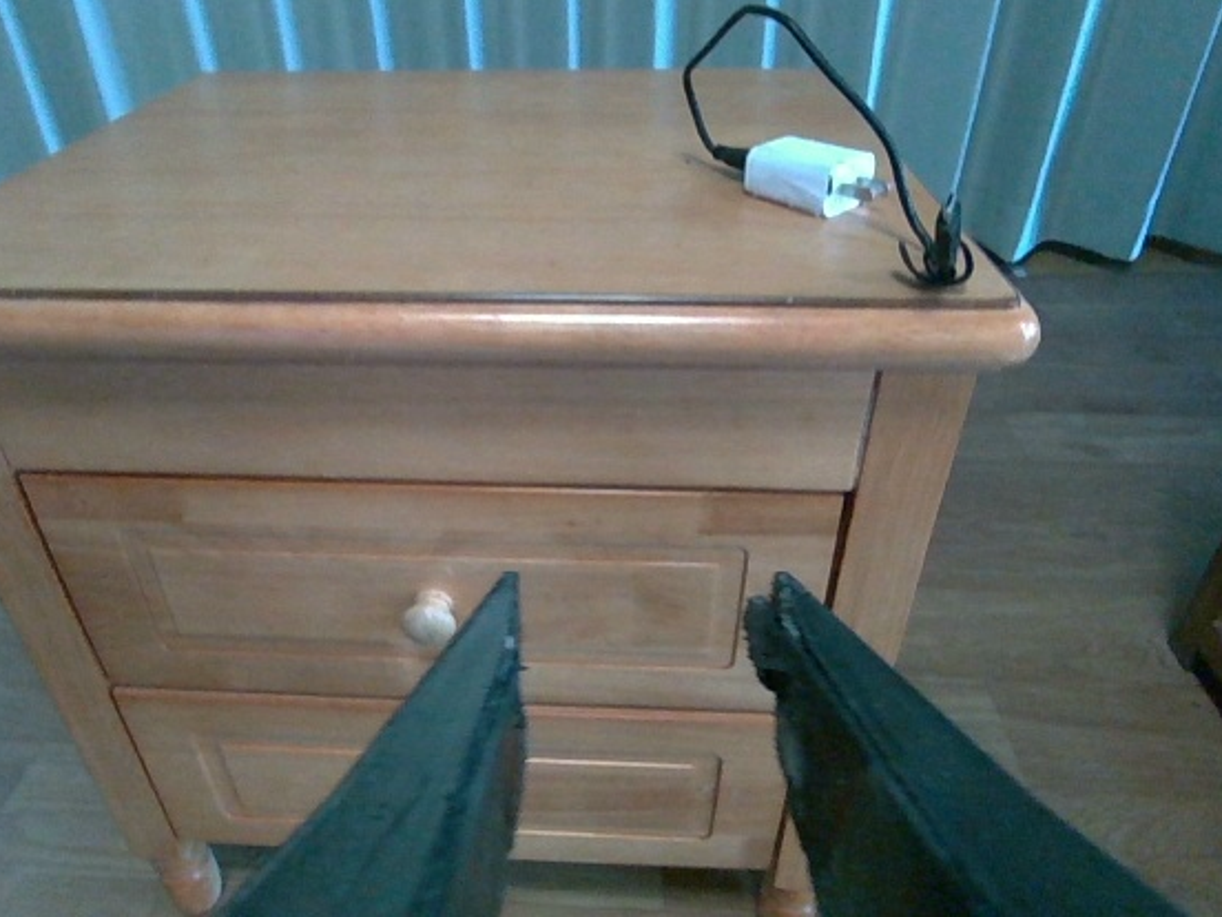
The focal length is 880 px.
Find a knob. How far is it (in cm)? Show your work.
Pixel: (430, 621)
Endpoints: (416, 641), (449, 596)
Apparent size = sqrt((449 - 416)^2 + (641 - 596)^2) = 56 px
Real size: about 2.5 cm
Depth = focal length * real size / apparent size = 880 * 2.5 / 56 = 39.3 cm
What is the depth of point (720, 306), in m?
0.321
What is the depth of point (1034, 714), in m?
0.749
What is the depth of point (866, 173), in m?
0.394
